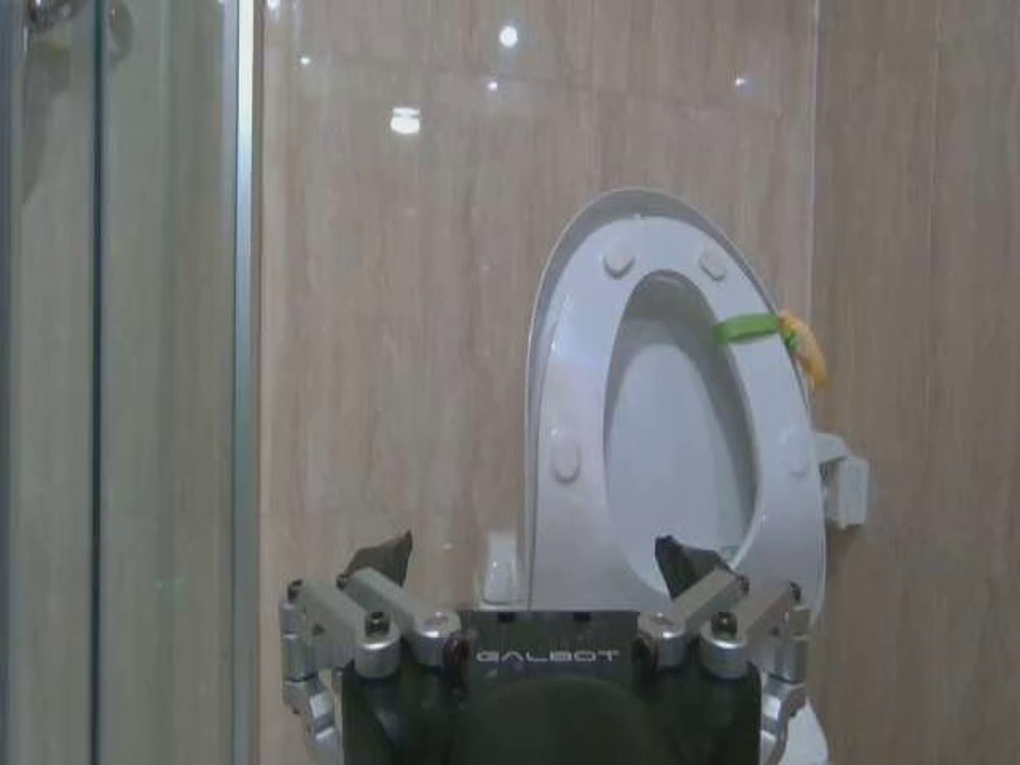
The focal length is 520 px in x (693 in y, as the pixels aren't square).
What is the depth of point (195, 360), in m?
0.841
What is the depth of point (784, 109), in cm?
107.3
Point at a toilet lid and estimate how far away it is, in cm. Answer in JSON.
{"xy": [666, 431], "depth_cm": 71.4}
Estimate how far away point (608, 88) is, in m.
1.006
